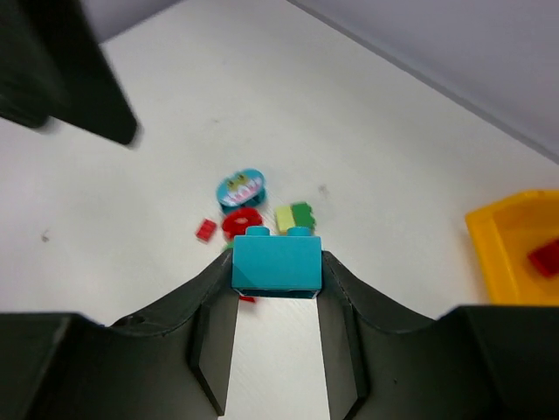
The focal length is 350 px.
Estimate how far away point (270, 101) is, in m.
0.524
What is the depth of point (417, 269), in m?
0.393
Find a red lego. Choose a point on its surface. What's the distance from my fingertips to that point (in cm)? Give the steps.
Where the fingertips would meet: pixel (276, 257), depth ≈ 14.9 cm
Red lego: pixel (544, 258), depth ≈ 36.2 cm
Ahead = object depth - fingertip depth = 36.2 - 14.9 = 21.3 cm
Right of the fingertips ≈ 28.5 cm
Down from the fingertips ≈ 3.2 cm
Total distance = √(ahead² + right² + down²) = √(21.3² + 28.5² + 3.2²) = 35.7 cm
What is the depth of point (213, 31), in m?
0.610
